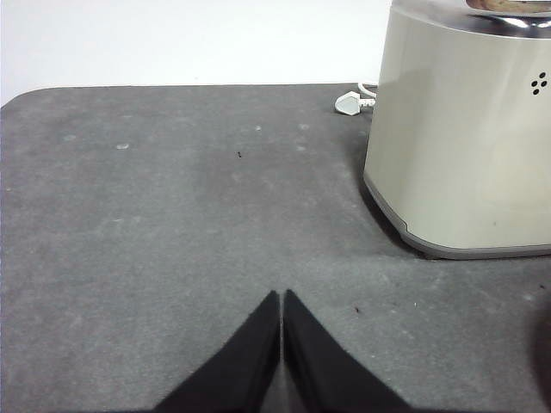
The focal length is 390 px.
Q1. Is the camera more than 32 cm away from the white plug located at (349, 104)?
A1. Yes

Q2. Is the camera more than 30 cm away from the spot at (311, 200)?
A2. Yes

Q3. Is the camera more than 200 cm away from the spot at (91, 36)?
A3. No

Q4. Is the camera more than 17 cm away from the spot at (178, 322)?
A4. Yes

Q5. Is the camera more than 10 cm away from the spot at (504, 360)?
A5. Yes

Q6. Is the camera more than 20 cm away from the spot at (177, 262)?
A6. Yes

